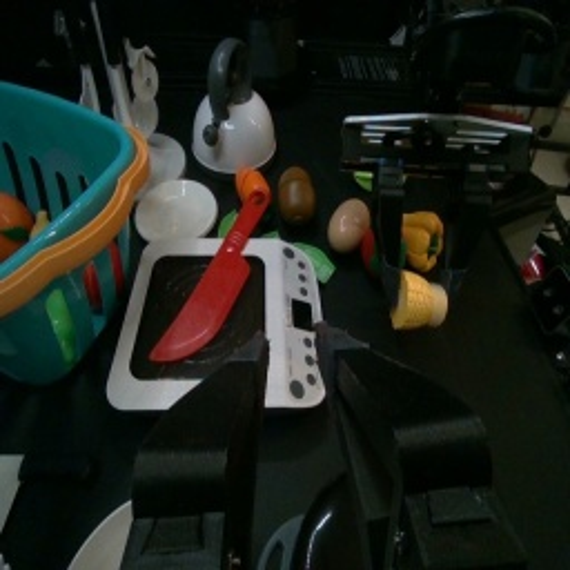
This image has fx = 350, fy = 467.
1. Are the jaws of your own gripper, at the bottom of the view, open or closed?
Slightly open
2. I need to know: is the held corn located at (417, 295) over 70 centimetres from the camera?
No
3. Work out how far the held corn located at (417, 295) is from point (14, 185).
It's about 43.9 centimetres.
4. What is the direct line distance between point (415, 295) and point (410, 150)?
Roughly 10.1 centimetres in a straight line.
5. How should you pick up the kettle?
Grip it by its dark handle on top and keep it upright as you lift.
6. Less than 64 centimetres from the camera: is that where point (415, 295) is?
Yes
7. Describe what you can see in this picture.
On a dark tabletop, a red toy knife lies across a white toy cooktop, surrounded by a teal basket, a small kettle, a white bowl and toy food, with black robot grippers in view.
